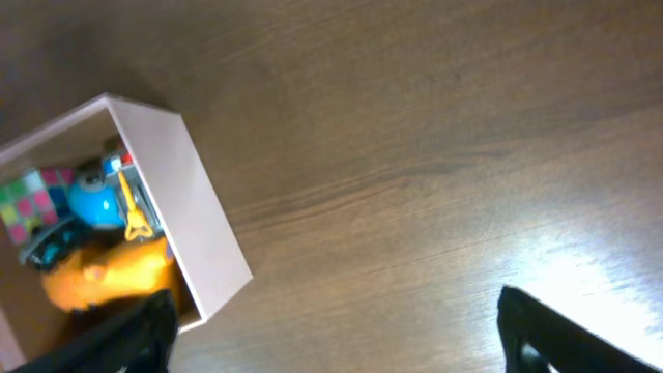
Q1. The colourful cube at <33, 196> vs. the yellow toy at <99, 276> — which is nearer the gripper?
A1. the yellow toy

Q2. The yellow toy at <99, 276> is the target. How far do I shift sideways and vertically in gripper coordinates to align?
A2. 20.5 cm left, 12.6 cm down

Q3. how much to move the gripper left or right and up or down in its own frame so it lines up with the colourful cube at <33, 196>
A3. 27.5 cm left, 6.6 cm down

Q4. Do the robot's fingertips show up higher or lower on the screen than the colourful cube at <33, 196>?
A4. lower

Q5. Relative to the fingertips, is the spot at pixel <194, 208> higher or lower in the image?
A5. higher

